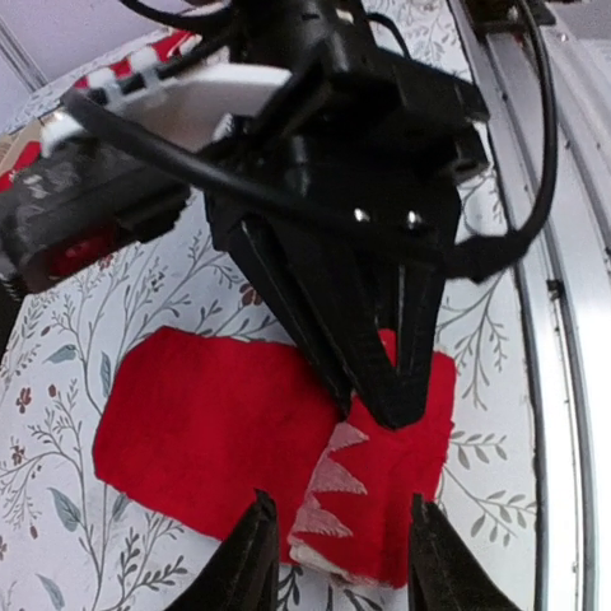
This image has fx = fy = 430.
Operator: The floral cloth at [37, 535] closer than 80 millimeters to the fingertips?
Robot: No.
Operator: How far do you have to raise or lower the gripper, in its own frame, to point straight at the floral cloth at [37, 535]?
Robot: 96 millimeters down.
